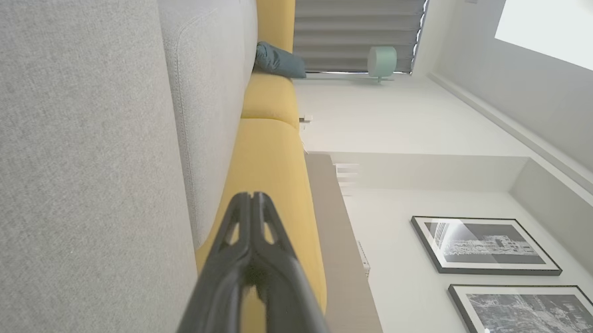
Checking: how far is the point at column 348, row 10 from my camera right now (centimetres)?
349.3 centimetres.
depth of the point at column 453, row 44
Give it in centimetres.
The depth is 355.4 centimetres.
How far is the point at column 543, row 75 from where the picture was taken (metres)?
It's about 2.490 metres away.
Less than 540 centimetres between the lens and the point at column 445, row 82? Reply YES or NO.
YES.
